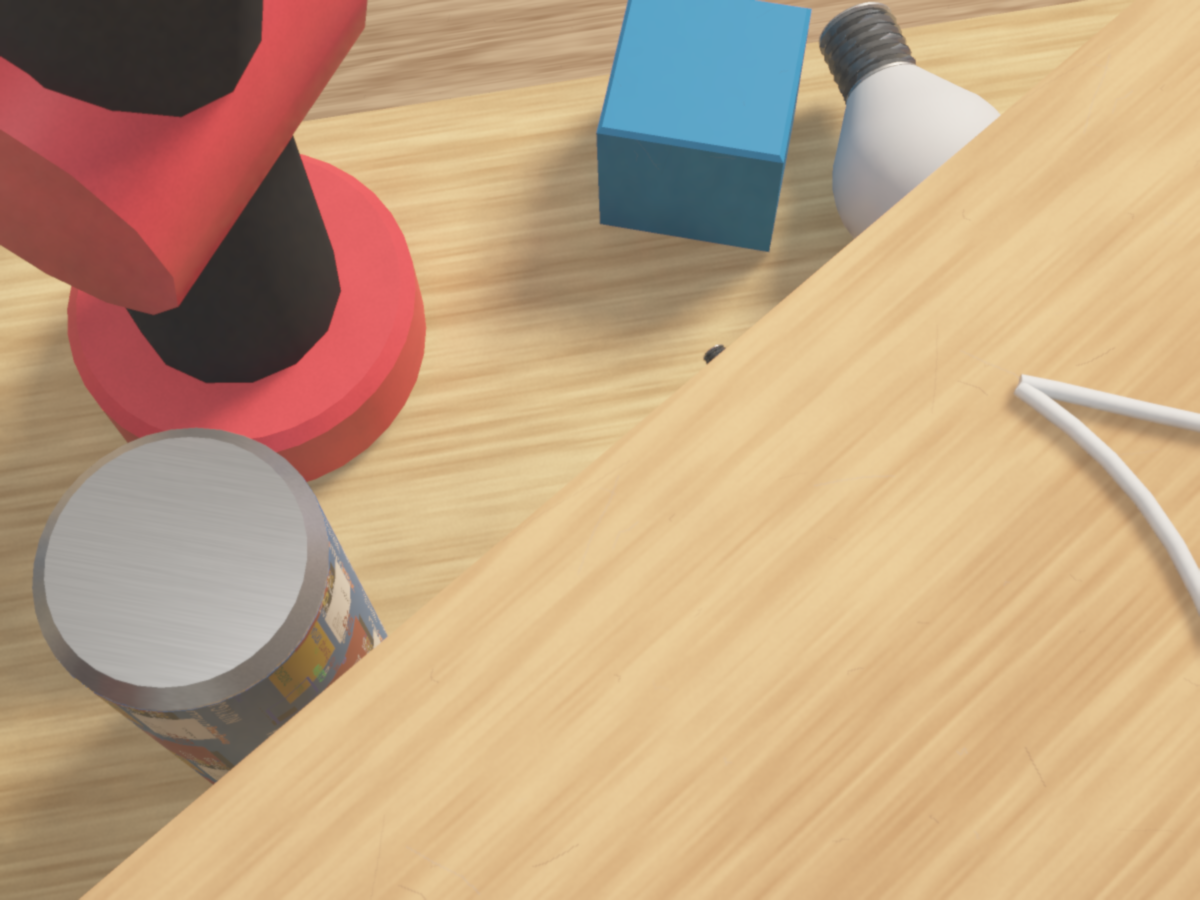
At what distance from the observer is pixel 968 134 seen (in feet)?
1.54

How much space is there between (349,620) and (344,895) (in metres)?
0.14

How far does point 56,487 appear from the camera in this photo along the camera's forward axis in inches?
19.38

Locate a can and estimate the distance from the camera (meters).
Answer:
(200, 592), 0.351 meters

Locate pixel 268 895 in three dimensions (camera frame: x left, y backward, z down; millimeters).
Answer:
(52, -253, 70)

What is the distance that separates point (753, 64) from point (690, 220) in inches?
2.13

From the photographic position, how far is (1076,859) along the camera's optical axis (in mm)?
252

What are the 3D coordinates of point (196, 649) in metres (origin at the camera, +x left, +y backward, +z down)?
(0.087, -0.346, 0.043)

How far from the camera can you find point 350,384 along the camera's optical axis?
46.5cm

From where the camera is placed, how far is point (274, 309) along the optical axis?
1.433ft

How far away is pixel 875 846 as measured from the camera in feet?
0.83

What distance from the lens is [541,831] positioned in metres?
0.26

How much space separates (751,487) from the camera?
27.7 cm

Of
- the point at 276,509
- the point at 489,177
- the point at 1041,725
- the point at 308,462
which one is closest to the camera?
the point at 1041,725

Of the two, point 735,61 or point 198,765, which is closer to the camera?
point 198,765

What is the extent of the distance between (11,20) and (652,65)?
0.22m

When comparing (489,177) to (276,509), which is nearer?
(276,509)

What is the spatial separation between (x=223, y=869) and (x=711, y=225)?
0.30 m
